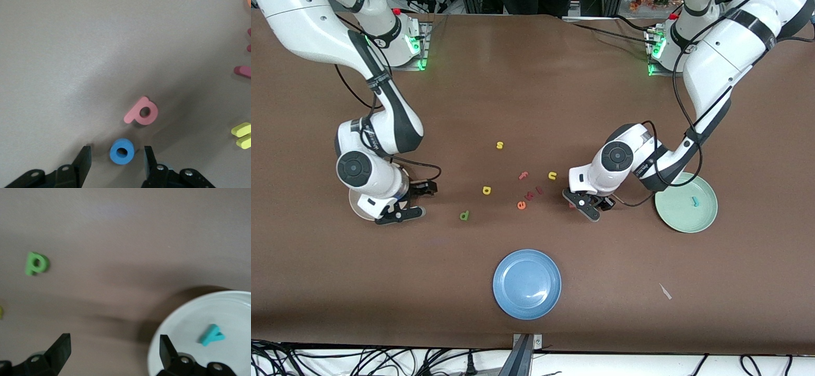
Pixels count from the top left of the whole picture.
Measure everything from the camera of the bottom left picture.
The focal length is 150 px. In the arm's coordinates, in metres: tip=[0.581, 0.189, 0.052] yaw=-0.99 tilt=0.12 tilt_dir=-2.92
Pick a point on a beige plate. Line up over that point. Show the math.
Beige plate: at (172, 317)
Spot straight below the gripper: (120, 314)
Offset right in the image ≈ 0.068 m
Offset up in the image ≈ 0.008 m
Image right, in the arm's axes = (cos(yaw), sin(yaw)) = (cos(-0.99), sin(-0.99)) = (0.549, -0.836)
Image up, in the arm's axes = (-sin(yaw), cos(yaw)) = (0.836, 0.549)
Move = offset right · image right + offset up · image up = 0.068 · (0.549, -0.836) + 0.008 · (0.836, 0.549) = (0.044, -0.052) m
New position = tip + move = (0.581, 0.189) + (0.044, -0.052) = (0.625, 0.137) m
Length of the move = √(0.044² + (-0.052)²) = 0.068 m
Already lined up (within 0.02 m)? 0.068 ≥ 0.02, so no
